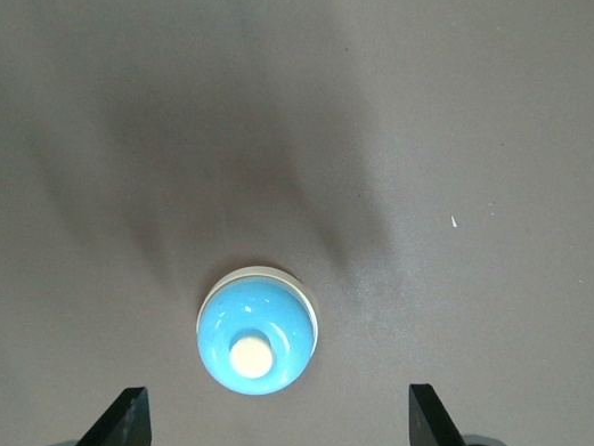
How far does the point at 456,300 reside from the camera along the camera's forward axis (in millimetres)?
234

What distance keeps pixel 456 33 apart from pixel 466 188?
0.251ft

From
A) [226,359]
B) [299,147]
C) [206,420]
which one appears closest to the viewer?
[226,359]

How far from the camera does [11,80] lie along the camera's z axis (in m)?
0.220

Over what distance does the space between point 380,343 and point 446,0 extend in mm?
178

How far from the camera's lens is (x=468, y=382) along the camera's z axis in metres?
0.241

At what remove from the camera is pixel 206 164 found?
225mm

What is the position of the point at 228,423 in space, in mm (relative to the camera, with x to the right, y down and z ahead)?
(-38, 113, 246)

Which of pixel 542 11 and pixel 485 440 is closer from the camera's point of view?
pixel 542 11

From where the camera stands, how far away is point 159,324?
238mm

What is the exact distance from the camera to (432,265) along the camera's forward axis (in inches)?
9.11

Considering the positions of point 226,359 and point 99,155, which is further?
point 99,155

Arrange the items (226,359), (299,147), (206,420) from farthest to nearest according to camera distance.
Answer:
1. (206,420)
2. (299,147)
3. (226,359)

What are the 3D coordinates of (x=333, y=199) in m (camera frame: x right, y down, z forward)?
(0.019, -0.012, 0.227)

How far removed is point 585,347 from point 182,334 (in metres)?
0.221

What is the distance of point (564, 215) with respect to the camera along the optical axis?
0.227 metres

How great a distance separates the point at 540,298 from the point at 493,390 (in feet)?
0.191

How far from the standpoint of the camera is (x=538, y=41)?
0.703 feet

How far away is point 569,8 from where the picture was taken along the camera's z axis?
212 mm

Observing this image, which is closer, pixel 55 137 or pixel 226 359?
pixel 226 359

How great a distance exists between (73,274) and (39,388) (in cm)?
6.9

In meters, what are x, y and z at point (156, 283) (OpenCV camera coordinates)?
(-0.074, 0.032, 0.234)
